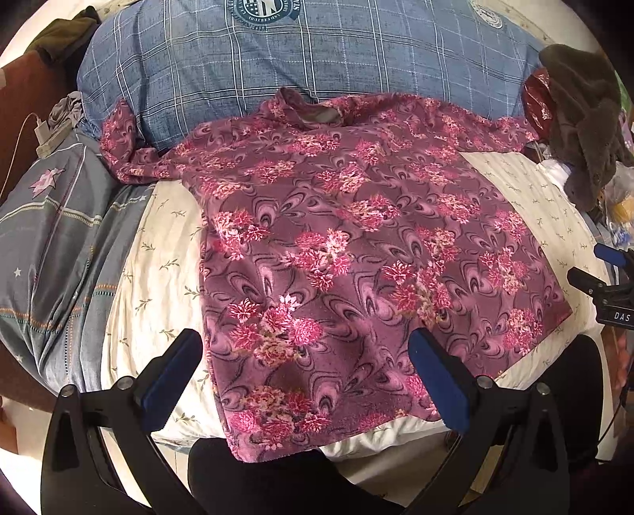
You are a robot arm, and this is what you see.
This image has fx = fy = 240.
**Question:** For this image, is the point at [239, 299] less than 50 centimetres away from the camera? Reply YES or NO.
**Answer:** YES.

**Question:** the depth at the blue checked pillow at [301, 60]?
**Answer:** 36.5 centimetres.

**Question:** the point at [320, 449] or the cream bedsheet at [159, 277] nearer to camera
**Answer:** The point at [320, 449].

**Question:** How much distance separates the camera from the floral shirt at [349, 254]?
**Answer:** 20.6 centimetres.

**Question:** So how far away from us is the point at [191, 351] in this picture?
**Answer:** 9.1 centimetres.

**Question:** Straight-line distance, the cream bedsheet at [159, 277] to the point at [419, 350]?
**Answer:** 24.4 centimetres.

